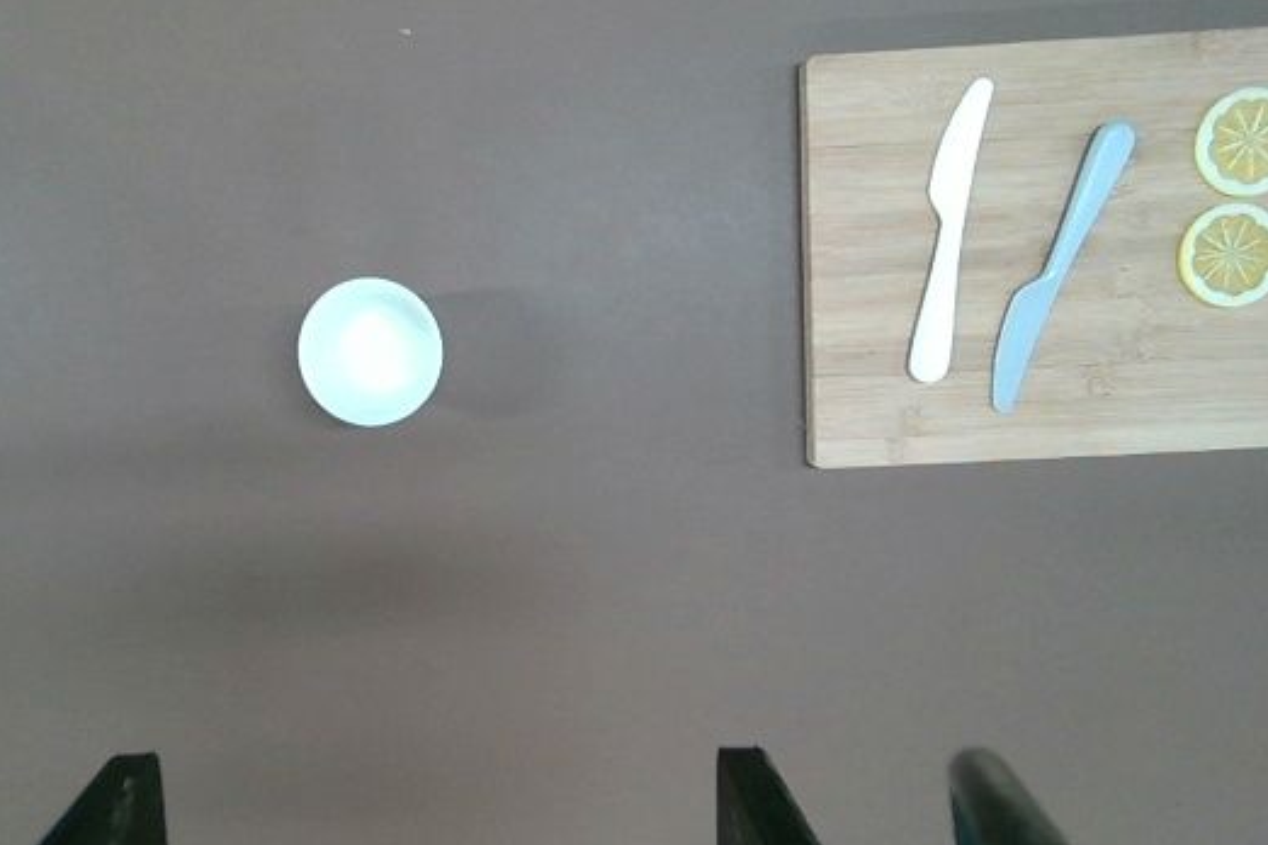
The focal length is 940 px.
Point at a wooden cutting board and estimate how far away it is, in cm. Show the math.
Pixel: (1140, 370)
Opposite edges: (1032, 44), (1050, 456)
Apparent size = √((1050 - 1032)² + (456 - 44)²) = 412 px
Actual size ≈ 23.9 cm
Distance from the camera = focal length · actual size / apparent size = 940 · 23.9 / 412 = 54.5 cm
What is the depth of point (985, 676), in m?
0.584
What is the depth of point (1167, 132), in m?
0.533
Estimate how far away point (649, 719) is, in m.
0.593
